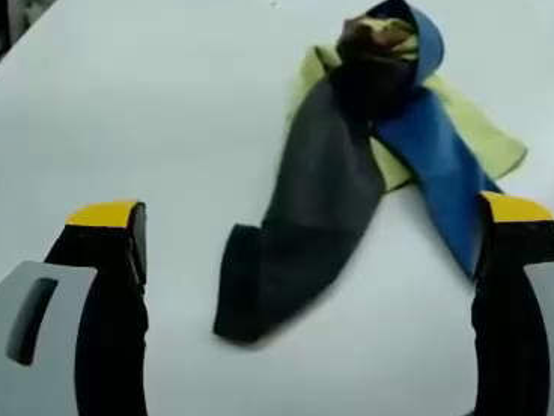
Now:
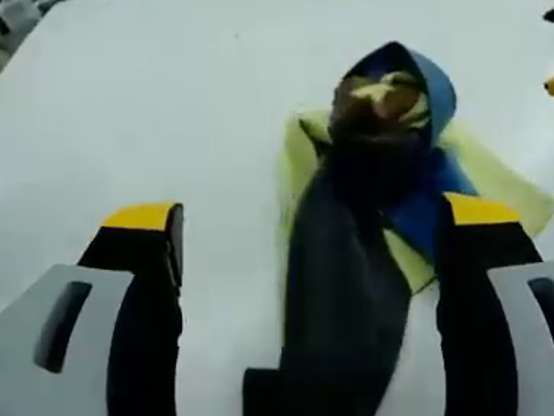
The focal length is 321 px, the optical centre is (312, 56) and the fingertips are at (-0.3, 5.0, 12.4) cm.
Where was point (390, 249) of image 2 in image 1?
[374, 153]
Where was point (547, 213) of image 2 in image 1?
[517, 158]
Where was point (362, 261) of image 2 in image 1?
[347, 157]
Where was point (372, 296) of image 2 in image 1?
[352, 185]
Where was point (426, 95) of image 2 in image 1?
[417, 37]
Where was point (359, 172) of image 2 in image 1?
[357, 85]
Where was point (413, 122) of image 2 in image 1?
[404, 54]
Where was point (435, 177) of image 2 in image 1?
[420, 110]
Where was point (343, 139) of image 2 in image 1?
[348, 55]
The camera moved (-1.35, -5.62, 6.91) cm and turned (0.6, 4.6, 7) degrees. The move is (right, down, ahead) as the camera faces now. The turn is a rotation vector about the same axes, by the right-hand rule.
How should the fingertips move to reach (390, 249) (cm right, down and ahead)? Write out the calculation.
Same point in image 1: (374, 153)
Lens distortion: too large to triangulate
Depth ≈ 19.3 cm
Right of the camera ≈ 5.6 cm
Down from the camera ≈ 13.7 cm
From the fingertips = (right, down, depth) − fingertips = (5.6, 13.7, 19.3) − (-0.3, 5.0, 12.4) = (5.9, 8.7, 6.9) cm
Between the fingers? no
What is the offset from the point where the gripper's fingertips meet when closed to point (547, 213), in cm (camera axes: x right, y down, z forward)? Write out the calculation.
Same point in image 1: (517, 158)
Lens distortion: too large to triangulate
Depth ≈ 19.4 cm
Right of the camera ≈ 20.1 cm
Down from the camera ≈ 13.4 cm
From the fingertips = (right, down, depth) − fingertips = (20.1, 13.4, 19.4) − (-0.3, 5.0, 12.4) = (20.4, 8.4, 7.0) cm
Between the fingers? no
